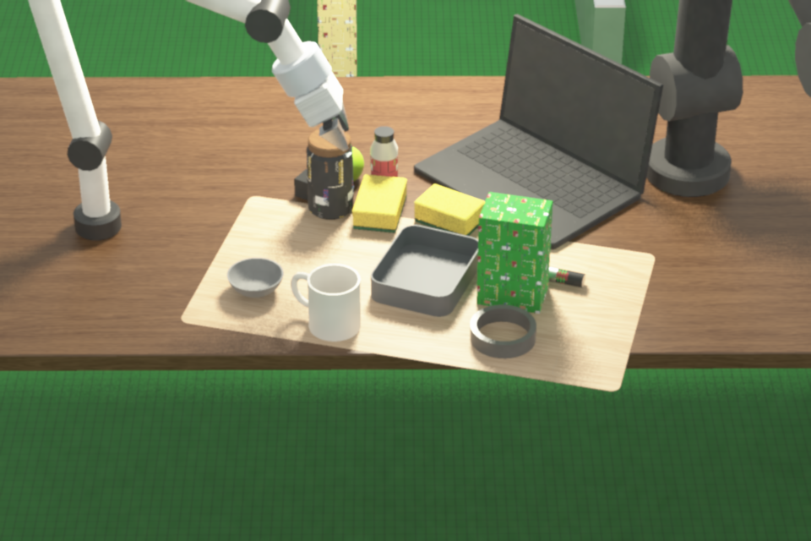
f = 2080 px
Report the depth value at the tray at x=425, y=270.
3.05 metres
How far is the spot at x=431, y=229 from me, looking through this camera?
3.08 metres
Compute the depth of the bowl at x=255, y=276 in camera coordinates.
3.04 metres
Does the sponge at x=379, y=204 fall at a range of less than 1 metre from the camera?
no
